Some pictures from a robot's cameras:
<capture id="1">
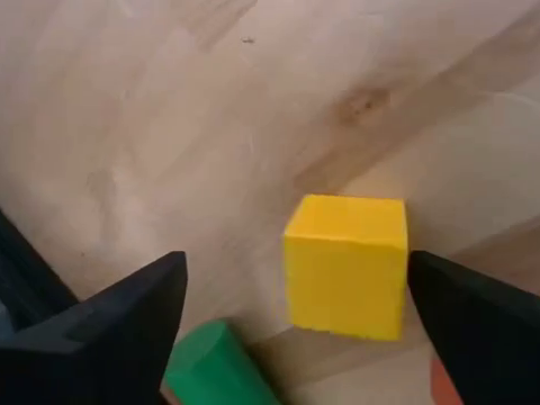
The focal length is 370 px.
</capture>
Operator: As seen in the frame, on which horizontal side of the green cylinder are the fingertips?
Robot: right
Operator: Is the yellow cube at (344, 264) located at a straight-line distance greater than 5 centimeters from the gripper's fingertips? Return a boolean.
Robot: False
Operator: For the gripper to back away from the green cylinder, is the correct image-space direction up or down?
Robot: up
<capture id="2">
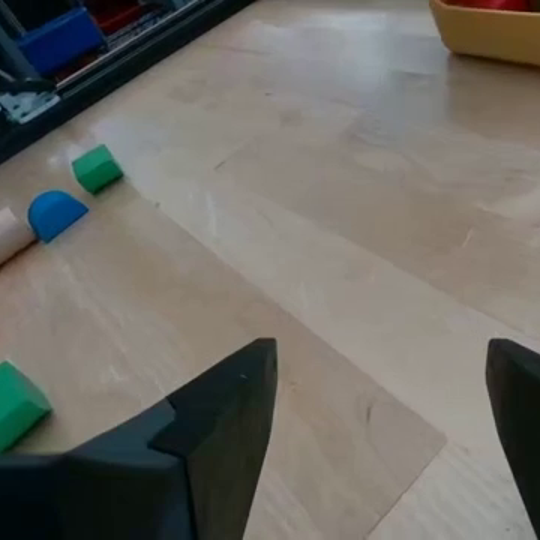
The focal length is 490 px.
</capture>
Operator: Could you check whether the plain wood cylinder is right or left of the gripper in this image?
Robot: left
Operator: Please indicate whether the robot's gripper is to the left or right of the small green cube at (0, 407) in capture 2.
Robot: right
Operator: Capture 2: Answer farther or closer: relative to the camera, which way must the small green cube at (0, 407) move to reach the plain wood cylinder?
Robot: farther
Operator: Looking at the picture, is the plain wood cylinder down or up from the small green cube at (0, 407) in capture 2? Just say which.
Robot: up
